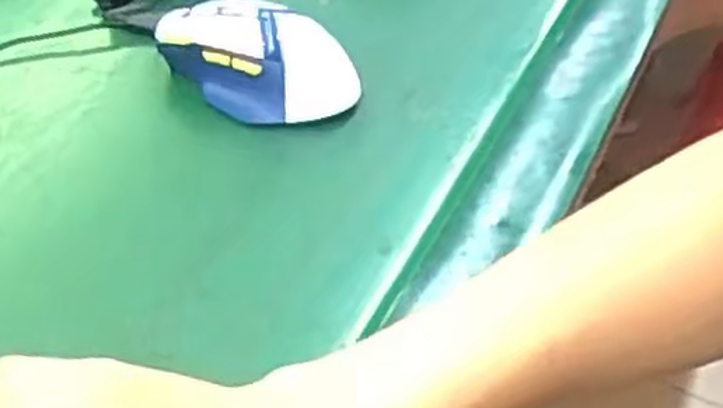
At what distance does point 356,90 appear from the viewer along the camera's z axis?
0.557 m

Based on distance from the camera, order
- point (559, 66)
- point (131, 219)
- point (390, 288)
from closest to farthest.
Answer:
point (390, 288) → point (131, 219) → point (559, 66)

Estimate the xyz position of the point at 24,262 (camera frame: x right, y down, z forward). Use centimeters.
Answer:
(-16.8, 2.9, 49.0)

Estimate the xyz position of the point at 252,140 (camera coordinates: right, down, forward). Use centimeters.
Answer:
(-5.9, -3.4, 53.4)

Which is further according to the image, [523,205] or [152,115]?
[152,115]

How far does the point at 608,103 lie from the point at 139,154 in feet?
0.858

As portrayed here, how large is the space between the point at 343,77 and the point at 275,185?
76 millimetres

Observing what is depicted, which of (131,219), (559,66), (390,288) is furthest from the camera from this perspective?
(559,66)

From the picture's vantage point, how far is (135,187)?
0.522m

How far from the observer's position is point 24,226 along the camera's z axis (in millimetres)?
495

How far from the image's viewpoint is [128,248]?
0.508 meters

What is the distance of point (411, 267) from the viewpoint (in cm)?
47.0

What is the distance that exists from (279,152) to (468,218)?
111 mm

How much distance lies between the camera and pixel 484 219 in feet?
1.614

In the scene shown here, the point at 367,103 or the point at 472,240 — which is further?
the point at 367,103

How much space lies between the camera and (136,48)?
0.577 m

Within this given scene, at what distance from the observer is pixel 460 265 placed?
469mm

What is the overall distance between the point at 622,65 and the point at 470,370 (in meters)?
0.314

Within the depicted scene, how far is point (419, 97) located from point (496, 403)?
26.8 cm

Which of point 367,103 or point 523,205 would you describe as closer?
point 523,205

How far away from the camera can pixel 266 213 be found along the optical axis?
1.707ft

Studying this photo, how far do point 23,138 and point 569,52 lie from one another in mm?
325

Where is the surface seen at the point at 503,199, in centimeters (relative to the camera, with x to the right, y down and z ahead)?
(7.1, -0.2, 50.2)
